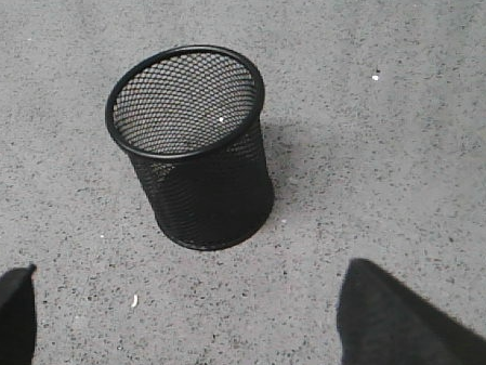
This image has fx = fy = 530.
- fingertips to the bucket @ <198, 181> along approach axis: 16.2 cm
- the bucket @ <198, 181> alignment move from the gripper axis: 0.5 cm right, 4.0 cm down
